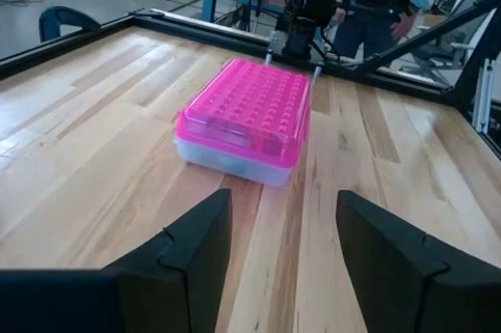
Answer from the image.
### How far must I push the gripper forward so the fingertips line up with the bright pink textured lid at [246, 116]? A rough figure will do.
24 centimetres

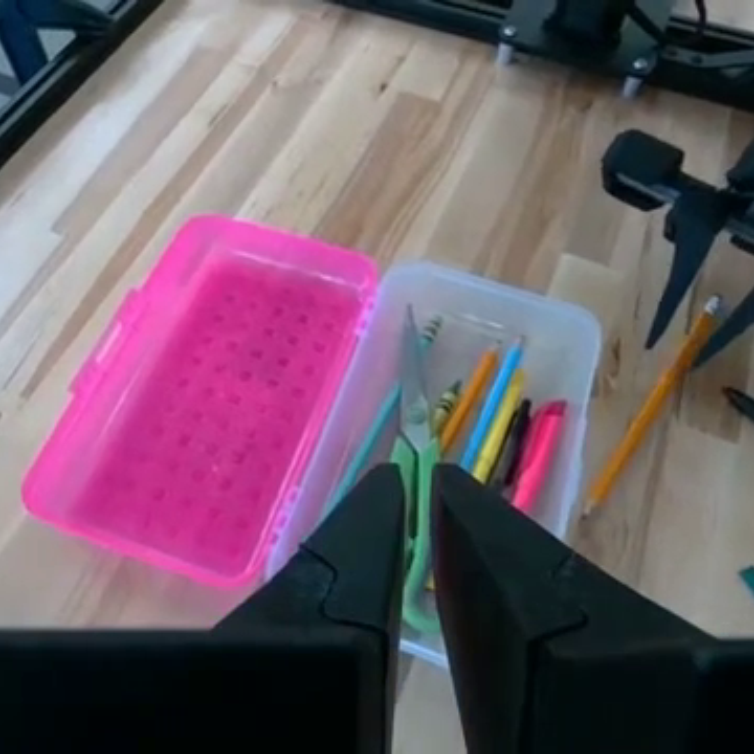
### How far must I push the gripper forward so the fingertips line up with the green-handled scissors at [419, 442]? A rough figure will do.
25 centimetres

